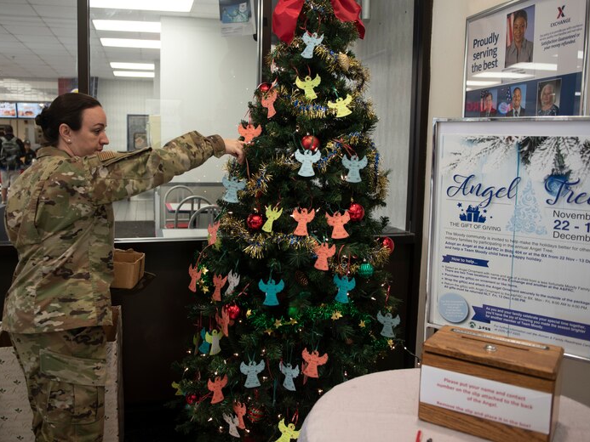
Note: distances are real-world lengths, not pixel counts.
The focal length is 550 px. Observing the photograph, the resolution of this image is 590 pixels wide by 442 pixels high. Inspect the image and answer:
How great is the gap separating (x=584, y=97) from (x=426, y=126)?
1.18 meters

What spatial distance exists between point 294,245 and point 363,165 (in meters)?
0.41

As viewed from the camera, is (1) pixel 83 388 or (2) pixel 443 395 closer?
(2) pixel 443 395

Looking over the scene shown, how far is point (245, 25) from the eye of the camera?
3.07 m

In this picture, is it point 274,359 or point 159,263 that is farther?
point 159,263

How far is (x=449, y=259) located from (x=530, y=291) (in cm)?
31

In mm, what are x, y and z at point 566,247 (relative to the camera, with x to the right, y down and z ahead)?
(855, 84, 1732)

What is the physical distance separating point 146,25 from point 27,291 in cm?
178

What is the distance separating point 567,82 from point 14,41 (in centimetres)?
300

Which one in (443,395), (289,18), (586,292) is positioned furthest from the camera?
(289,18)

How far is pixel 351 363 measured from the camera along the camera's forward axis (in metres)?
2.22

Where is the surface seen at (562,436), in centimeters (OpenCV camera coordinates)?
(57, 46, 117)

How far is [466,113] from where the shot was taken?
2762 mm

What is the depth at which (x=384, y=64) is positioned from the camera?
132 inches

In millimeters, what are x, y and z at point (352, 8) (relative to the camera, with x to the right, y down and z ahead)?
(229, -854, 2222)

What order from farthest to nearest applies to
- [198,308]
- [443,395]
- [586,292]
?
[198,308] > [586,292] > [443,395]

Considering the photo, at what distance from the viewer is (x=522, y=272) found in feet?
5.98

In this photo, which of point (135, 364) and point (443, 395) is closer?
point (443, 395)

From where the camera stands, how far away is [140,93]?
2.98 metres

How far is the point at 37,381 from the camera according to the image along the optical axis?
6.22ft

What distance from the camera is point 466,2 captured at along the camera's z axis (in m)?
2.81

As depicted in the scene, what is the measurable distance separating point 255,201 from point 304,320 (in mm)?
515

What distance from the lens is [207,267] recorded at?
7.80 feet
